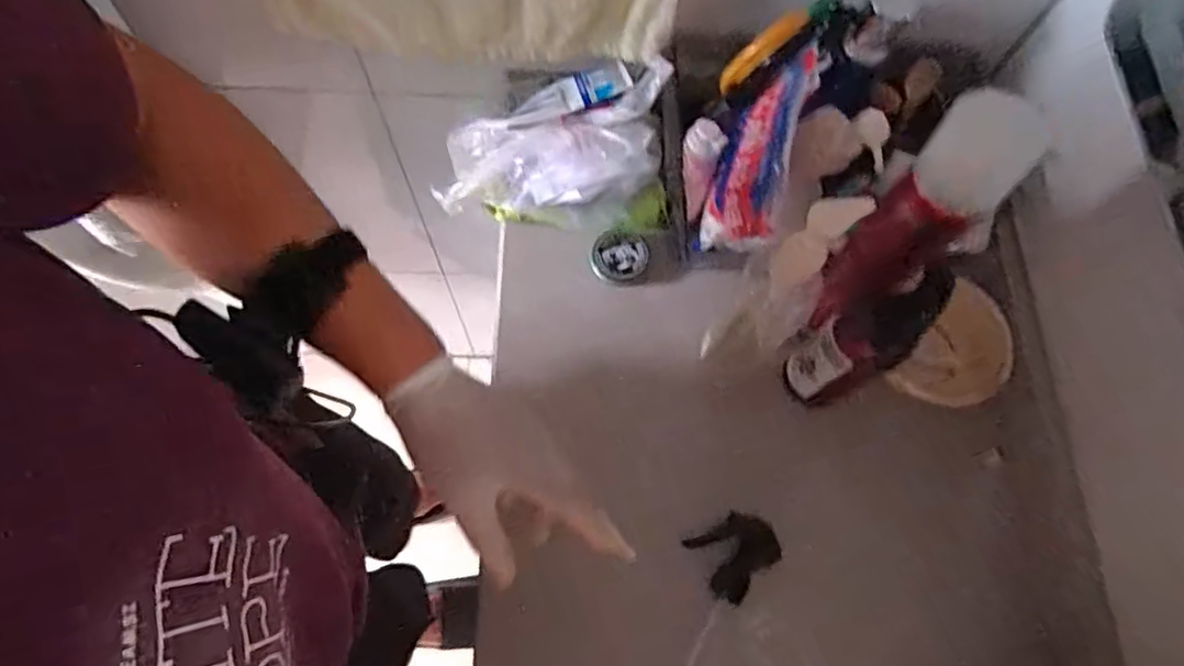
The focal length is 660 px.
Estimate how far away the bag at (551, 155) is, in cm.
57.7
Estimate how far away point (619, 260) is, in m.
0.588
